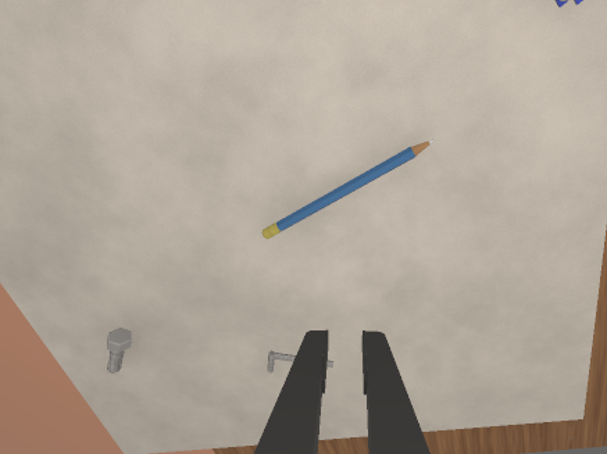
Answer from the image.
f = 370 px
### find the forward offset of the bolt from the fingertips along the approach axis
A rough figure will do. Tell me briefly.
Looks like 10 cm.

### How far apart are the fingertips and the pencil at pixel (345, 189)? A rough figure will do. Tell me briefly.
Looks like 11 cm.

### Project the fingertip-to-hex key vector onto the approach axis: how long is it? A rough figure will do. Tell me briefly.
Roughly 11 cm ahead of the tips.

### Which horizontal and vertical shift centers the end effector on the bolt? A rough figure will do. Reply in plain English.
Needs 17 cm left and 11 cm down to point at the bolt.

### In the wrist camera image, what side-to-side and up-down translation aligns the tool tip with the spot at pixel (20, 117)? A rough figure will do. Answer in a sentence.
Go 20 cm left and 6 cm up.

